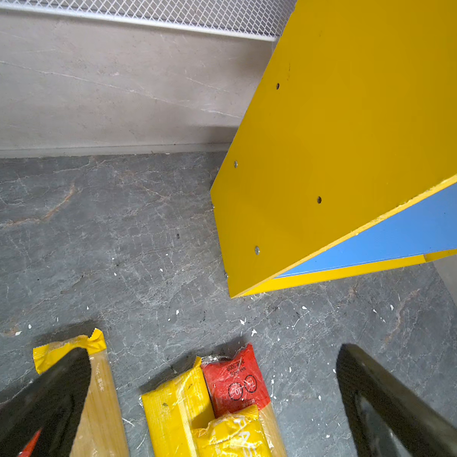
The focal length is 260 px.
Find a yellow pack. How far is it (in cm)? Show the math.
Location: (178, 410)
Edges: (146, 418), (210, 404)
Apparent size = sqrt((210 - 146)^2 + (418 - 404)^2) = 66 px
Actual size: about 8.5 cm
Distance from the camera = focal length * actual size / apparent size = 260 * 8.5 / 66 = 33.5 cm
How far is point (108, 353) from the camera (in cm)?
36.5
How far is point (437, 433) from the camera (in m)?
0.057
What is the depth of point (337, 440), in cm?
40.0
